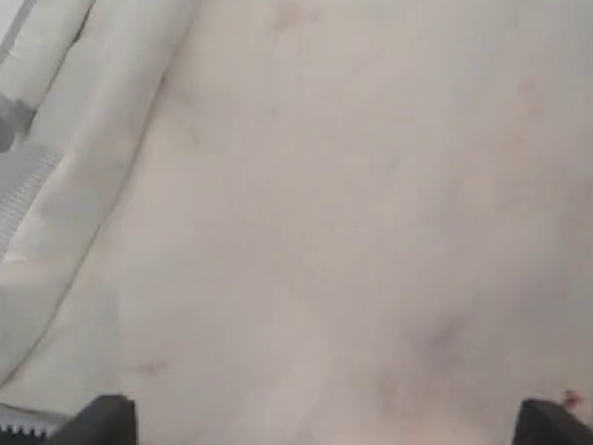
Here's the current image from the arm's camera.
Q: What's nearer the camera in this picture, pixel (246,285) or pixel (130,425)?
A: Pixel (130,425).
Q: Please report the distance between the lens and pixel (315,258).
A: 256 mm from the camera.
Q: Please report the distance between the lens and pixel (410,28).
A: The depth is 263 mm.
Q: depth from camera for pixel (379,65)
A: I'd say 264 mm.
